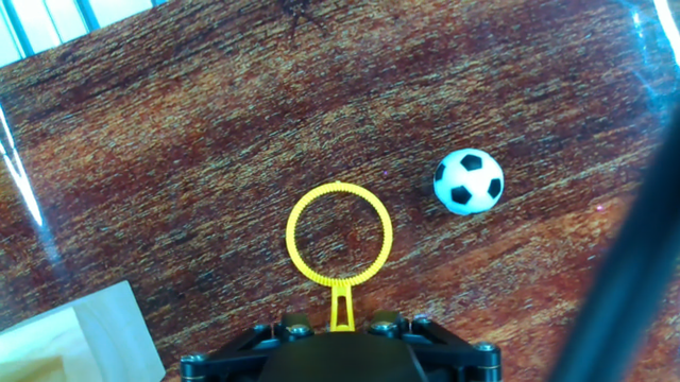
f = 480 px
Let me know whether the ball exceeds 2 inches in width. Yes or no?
no
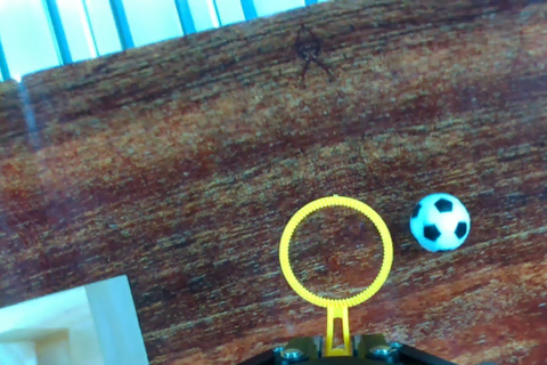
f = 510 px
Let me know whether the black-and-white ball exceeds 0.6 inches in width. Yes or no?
yes
